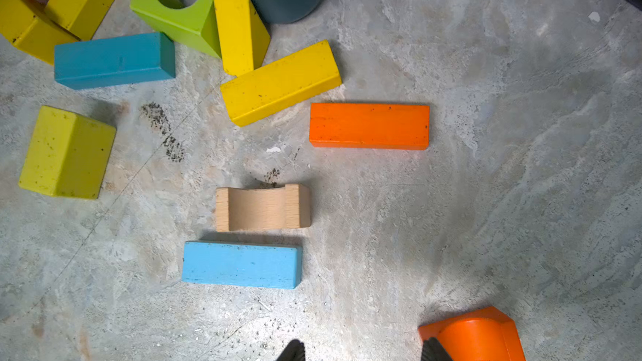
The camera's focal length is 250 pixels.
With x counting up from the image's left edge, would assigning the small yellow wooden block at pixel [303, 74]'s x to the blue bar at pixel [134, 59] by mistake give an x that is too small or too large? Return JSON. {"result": "too large"}
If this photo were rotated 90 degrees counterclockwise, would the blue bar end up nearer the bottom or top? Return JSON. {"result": "bottom"}
